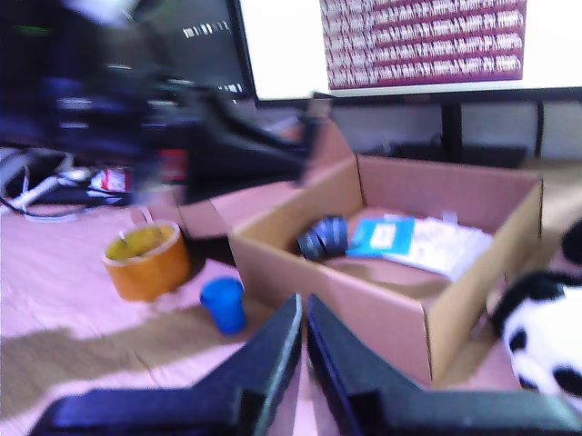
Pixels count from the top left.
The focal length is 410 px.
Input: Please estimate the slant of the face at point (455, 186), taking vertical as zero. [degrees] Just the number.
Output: 1
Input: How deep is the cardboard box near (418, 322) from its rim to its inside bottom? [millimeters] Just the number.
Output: 67
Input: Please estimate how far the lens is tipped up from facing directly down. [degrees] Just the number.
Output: 62
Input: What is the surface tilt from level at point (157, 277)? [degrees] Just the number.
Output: 88
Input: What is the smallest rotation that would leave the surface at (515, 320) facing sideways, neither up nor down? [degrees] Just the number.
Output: 27
